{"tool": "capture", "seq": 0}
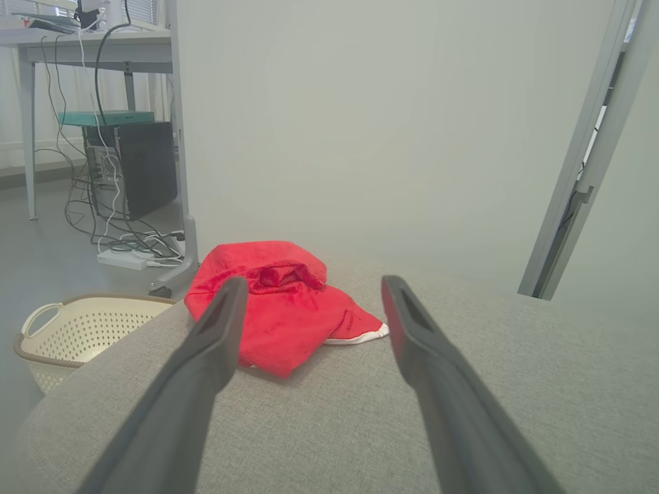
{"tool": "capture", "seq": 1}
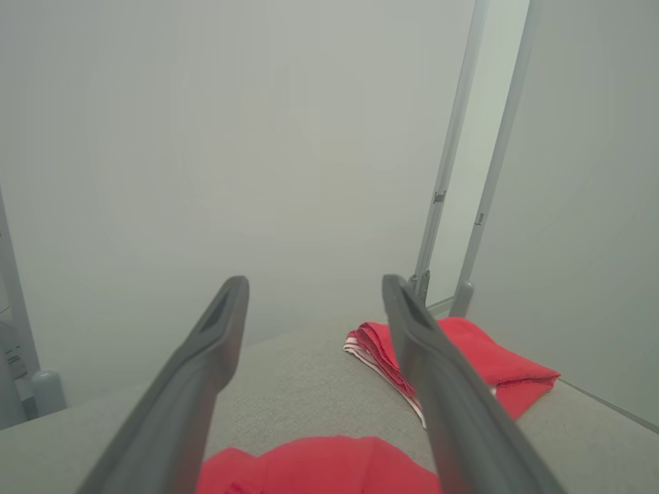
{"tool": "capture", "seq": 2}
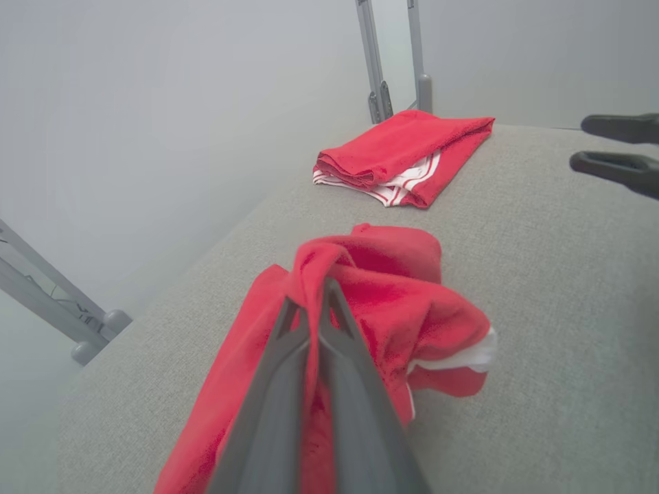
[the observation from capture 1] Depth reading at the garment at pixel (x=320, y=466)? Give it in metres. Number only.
0.195
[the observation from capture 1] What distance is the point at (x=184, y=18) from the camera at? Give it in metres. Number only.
0.487
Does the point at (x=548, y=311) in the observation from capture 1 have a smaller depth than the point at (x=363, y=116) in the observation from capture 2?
Yep.
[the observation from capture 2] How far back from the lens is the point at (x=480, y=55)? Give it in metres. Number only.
0.866
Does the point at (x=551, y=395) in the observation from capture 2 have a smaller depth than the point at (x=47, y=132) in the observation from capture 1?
Yep.
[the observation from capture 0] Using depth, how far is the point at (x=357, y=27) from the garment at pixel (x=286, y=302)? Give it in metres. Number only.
0.658
